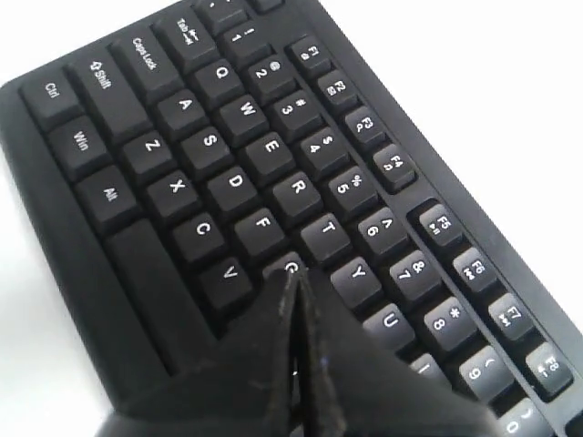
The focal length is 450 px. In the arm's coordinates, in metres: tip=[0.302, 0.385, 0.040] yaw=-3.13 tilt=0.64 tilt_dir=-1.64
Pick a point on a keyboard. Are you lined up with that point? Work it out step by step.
Keyboard: pixel (219, 145)
Spot straight below the gripper: (287, 328)
Gap right in the picture ≈ -0.026 m
Gap up in the picture ≈ 0.065 m
Picture right, in the arm's axes = (cos(yaw), sin(yaw)) = (cos(-3.13), sin(-3.13)) = (-1.000, -0.012)
Picture up, in the arm's axes = (-sin(yaw), cos(yaw)) = (0.012, -1.000)
Move = gap right * picture right + gap up * picture up = -0.026 * (-1.000, -0.012) + 0.065 * (0.012, -1.000) = (0.027, -0.065) m
Target = tip + move = (0.302, 0.385) + (0.027, -0.065) = (0.329, 0.320) m
Length of the move = sqrt(0.027^2 + (-0.065)^2) = 0.070 m
Lined up (within 0.02 m)? 0.070 >= 0.02, so no
